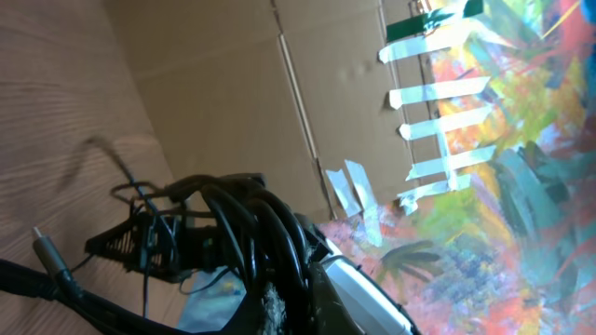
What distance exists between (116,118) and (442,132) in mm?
929

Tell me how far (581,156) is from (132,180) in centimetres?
141.2

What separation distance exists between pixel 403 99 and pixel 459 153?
27.2 centimetres

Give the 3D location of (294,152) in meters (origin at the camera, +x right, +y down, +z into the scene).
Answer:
(-0.013, -0.049, 0.943)

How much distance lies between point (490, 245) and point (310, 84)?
87.3 centimetres

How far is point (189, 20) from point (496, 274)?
1355 millimetres

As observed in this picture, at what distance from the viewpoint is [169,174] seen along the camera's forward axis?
35.65 inches

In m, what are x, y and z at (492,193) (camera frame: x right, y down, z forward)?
(0.673, 0.087, 1.046)

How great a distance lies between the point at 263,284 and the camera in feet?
0.24

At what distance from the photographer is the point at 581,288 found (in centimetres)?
117.5

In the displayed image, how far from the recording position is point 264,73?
87.8 cm

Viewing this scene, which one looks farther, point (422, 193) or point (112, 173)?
point (422, 193)

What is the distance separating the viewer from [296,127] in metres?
0.92

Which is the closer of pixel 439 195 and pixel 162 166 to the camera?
pixel 162 166

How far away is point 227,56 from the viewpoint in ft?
2.82

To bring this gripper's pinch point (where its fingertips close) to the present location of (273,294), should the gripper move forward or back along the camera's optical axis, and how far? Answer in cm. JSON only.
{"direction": "back", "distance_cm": 2.5}

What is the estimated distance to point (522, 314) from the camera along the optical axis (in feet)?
3.87

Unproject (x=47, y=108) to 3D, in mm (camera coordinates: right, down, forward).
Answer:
(-410, -97, 487)

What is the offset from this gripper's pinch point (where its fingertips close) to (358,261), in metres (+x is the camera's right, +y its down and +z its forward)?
(0.212, 0.297, 0.970)

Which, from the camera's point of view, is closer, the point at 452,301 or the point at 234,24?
the point at 234,24

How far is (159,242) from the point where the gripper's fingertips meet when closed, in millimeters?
321

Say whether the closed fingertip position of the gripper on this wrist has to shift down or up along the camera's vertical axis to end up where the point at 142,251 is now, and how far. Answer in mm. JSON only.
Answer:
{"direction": "down", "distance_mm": 62}

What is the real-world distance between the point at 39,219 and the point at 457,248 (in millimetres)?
1172

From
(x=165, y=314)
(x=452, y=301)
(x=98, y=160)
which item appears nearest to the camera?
(x=98, y=160)

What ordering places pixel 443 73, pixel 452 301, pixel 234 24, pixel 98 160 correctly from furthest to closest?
pixel 452 301, pixel 443 73, pixel 234 24, pixel 98 160

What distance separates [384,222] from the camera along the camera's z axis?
103.7 cm

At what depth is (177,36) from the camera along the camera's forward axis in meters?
0.84
